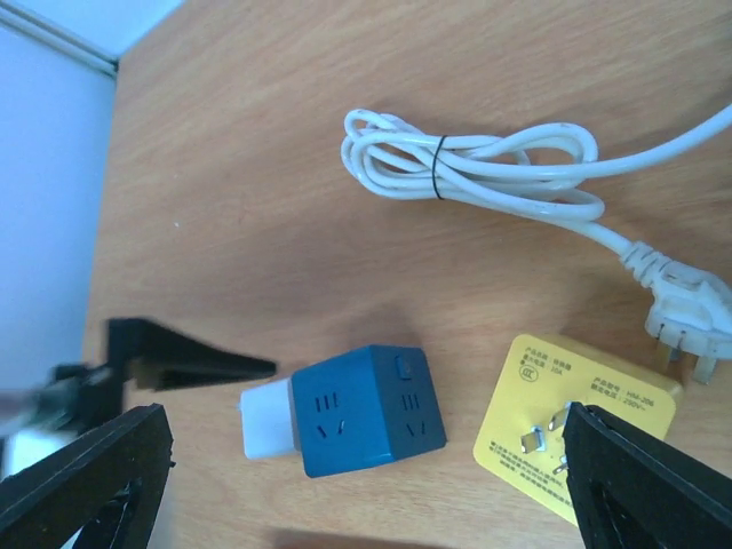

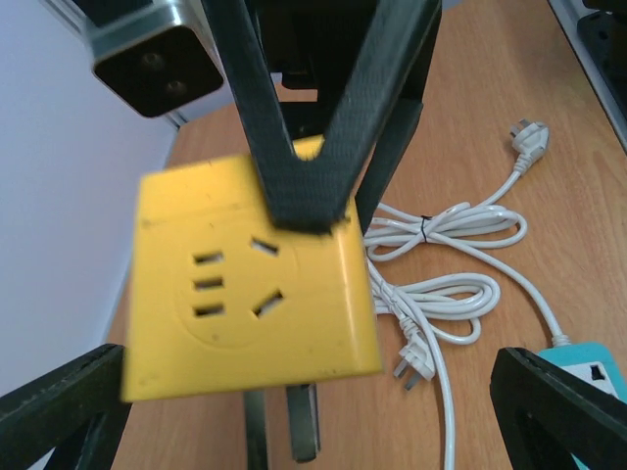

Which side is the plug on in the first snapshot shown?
Right
